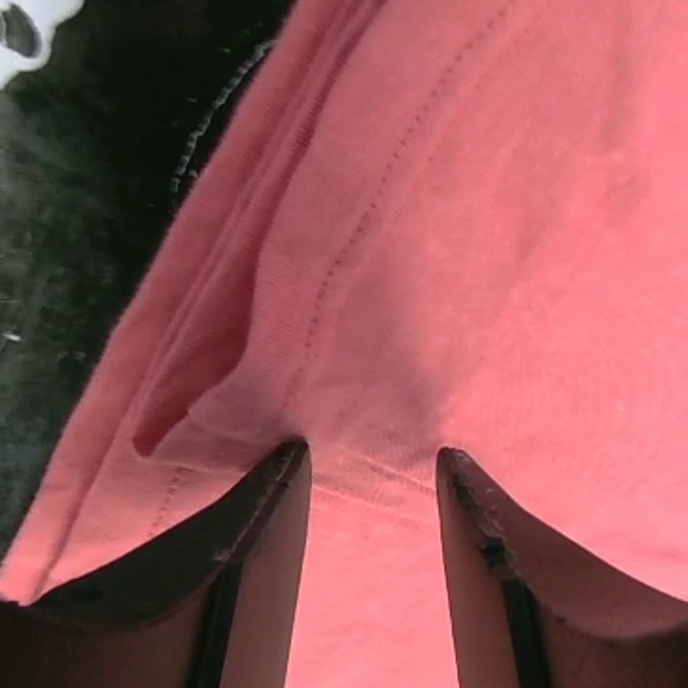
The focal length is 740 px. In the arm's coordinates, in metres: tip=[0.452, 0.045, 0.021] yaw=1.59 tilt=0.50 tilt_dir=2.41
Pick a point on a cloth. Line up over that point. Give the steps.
Cloth: pixel (573, 197)
Going straight down, the gripper lands at: (358, 445)
Offset right in the picture: about 0.042 m
Offset up in the picture: about 0.050 m
Picture right, in the arm's axes = (cos(yaw), sin(yaw)) = (cos(1.59), sin(1.59)) = (-0.019, 1.000)
Picture up, in the arm's axes = (-sin(yaw), cos(yaw)) = (-1.000, -0.019)
Move = offset right * picture right + offset up * picture up = 0.042 * (-0.019, 1.000) + 0.050 * (-1.000, -0.019) = (-0.051, 0.041) m
Goal = tip + move = (0.452, 0.045) + (-0.051, 0.041) = (0.401, 0.086) m
Length of the move = sqrt((-0.051)^2 + 0.041^2) = 0.065 m
Lined up to begin with (within 0.02 m)? 0.065 >= 0.02, so no
